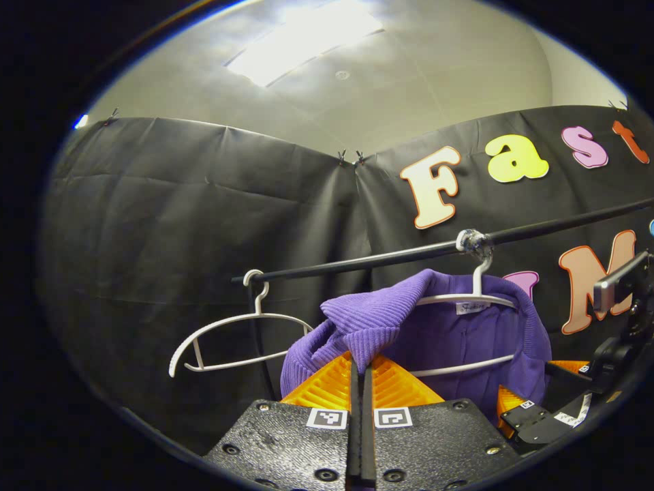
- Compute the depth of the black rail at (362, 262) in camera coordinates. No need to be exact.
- It's about 28 centimeters away.
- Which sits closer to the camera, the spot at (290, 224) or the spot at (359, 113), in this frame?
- The closer one is the spot at (290, 224).
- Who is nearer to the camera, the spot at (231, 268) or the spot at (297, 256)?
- It's the spot at (231, 268).
